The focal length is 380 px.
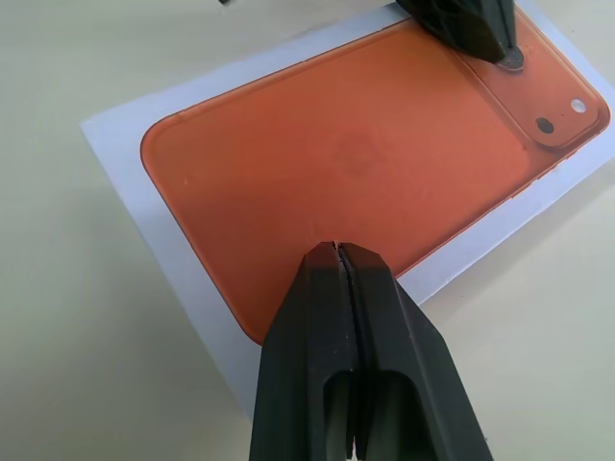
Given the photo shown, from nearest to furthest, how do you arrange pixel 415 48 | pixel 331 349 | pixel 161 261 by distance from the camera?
pixel 331 349 → pixel 161 261 → pixel 415 48

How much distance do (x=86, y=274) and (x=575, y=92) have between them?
0.19 metres

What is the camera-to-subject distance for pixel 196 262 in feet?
0.32

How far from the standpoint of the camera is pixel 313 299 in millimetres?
68

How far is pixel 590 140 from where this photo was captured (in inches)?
5.85

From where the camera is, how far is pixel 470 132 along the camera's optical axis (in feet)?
0.44

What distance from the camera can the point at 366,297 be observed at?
0.225 ft

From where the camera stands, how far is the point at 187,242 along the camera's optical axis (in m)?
0.10

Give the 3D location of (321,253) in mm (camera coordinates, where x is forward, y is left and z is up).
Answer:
(85, -4, -5)

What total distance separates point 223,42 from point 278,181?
2.88 inches

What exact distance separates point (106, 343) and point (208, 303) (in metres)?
0.04

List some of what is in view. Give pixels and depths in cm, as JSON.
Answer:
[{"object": "white box", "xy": [126, 144], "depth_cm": 10.4}]

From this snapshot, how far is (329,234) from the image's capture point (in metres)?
0.11

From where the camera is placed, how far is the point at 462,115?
0.13m

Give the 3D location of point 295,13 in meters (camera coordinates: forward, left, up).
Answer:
(0.157, 0.003, 0.090)

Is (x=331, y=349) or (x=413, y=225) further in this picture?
(x=413, y=225)

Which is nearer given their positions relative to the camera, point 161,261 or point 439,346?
point 439,346
